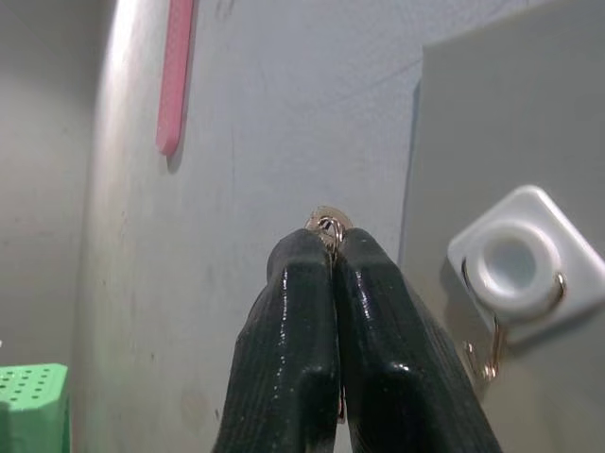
Quick one: depth of the pink strip at (175, 75)? Use centimeters. Return JSON.

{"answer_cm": 49.3}

What's the distance from my viewpoint to the spot at (456, 54)? Use centimeters. Return JSON.

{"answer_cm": 15.8}

Estimate, in the real 3D scene, the distance from the pink strip at (175, 75) to the spot at (456, 54). Use centimeters. Return JSON.

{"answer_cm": 42.3}

The spot at (459, 266) is how far from the camera? Use centimeters. Return JSON.

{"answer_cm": 14.2}

